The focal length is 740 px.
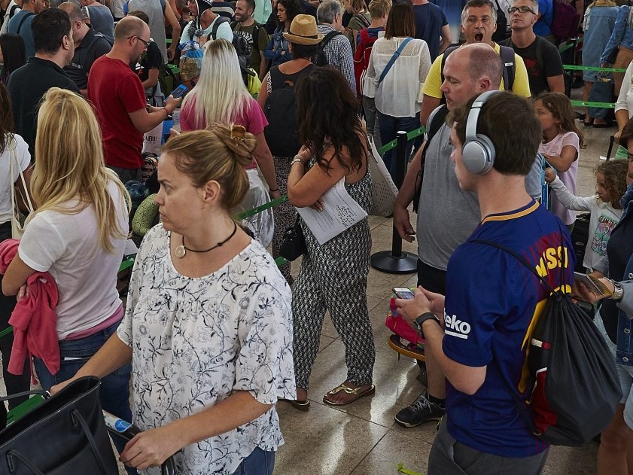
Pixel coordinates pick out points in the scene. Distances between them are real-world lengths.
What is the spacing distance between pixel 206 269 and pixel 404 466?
6.64 feet

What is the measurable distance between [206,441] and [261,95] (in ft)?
12.8

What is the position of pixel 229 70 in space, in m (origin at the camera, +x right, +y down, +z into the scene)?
(-0.51, -0.98, 4.27)

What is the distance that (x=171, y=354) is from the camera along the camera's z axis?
1.93 meters

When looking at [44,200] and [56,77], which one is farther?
[56,77]

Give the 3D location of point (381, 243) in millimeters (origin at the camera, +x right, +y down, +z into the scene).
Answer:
(525, 44, 6190)

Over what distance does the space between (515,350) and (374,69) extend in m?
4.62

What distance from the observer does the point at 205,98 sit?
4280mm

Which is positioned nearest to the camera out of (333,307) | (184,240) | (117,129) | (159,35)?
(184,240)

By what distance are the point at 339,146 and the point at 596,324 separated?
1299 millimetres

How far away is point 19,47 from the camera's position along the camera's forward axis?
6.03 metres

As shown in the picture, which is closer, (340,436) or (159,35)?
(340,436)

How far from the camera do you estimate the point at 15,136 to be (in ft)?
11.1

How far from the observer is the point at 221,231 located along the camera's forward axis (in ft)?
6.39

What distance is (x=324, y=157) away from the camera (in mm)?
3482

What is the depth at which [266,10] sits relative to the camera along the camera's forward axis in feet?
33.2

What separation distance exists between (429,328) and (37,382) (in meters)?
2.12

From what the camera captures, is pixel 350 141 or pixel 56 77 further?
pixel 56 77

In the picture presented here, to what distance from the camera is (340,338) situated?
4693mm

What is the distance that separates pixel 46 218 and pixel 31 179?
14.3 inches

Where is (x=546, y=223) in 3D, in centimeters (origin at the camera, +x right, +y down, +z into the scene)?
(62, -4, 210)

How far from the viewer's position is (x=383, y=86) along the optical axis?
20.5ft

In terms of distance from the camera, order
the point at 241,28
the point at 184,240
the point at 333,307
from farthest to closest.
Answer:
the point at 241,28 → the point at 333,307 → the point at 184,240
